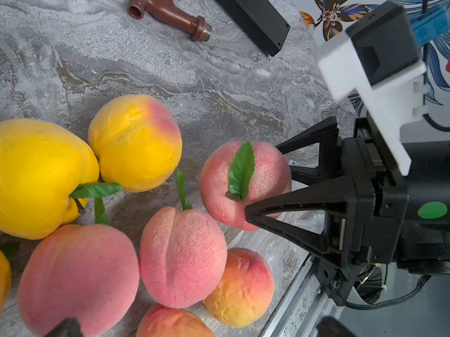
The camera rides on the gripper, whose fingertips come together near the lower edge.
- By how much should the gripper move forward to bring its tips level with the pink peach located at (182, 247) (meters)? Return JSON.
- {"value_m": 0.09}
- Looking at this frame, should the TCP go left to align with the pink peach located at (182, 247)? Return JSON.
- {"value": true}
